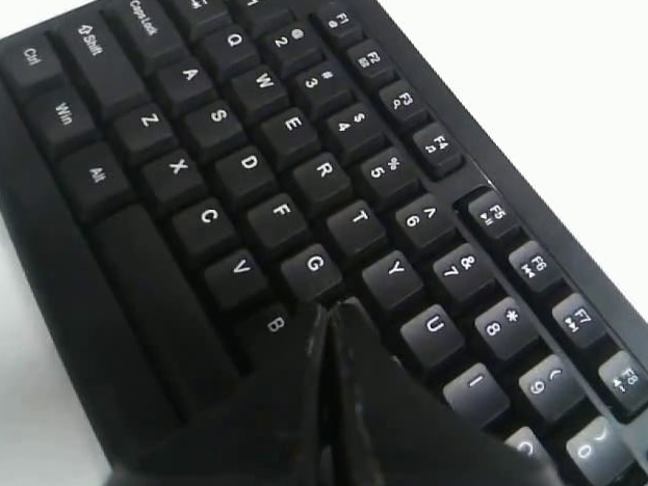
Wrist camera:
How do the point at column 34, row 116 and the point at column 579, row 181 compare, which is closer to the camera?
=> point at column 34, row 116
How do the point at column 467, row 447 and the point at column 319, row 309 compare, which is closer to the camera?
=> point at column 467, row 447
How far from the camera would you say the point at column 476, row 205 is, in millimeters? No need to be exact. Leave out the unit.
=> 156
